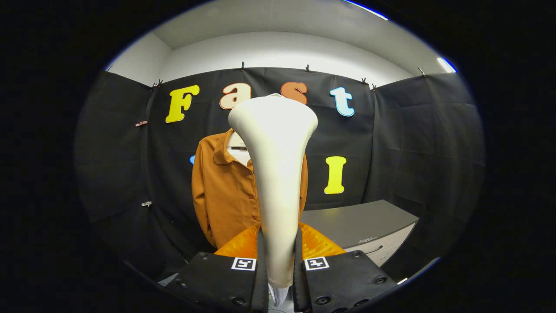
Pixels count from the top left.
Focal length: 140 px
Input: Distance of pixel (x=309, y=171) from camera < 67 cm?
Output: No
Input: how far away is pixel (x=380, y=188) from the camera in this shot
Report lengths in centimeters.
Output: 94.1 cm
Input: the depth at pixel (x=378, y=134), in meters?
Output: 0.956 m
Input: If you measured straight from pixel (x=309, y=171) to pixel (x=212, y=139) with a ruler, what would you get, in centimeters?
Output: 67.4 cm
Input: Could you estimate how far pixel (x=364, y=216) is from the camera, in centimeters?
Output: 50.9 cm
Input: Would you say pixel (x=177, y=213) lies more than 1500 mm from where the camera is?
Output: No
